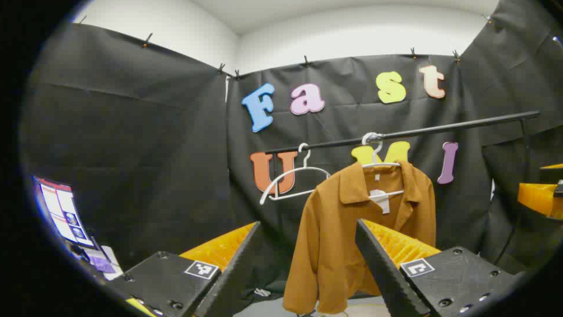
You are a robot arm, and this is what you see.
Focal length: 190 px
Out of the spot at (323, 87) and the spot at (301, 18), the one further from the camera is the spot at (301, 18).
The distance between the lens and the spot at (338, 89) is 101.6 centimetres.
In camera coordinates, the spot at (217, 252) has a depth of 10.1 centimetres.
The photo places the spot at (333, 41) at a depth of 137.9 centimetres.
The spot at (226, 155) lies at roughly 116.3 centimetres from the camera.
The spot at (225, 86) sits 122.3 centimetres from the camera.
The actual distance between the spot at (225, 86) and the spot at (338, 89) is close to 78.3 centimetres.
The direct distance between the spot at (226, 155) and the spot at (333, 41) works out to 145.8 centimetres.
